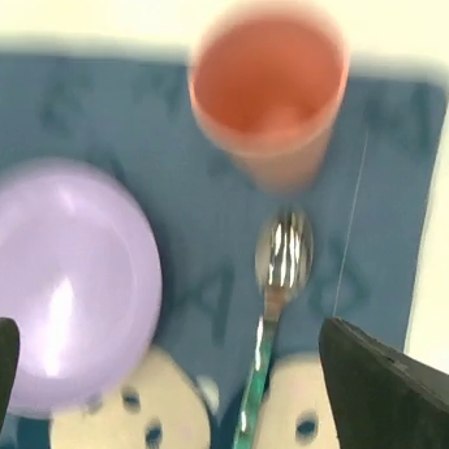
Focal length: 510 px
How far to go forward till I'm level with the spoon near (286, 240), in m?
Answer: 0.17 metres
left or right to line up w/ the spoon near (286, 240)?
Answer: Right
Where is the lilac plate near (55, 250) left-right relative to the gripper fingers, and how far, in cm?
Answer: 10 centimetres to the left
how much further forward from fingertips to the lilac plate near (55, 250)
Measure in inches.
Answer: 8 inches
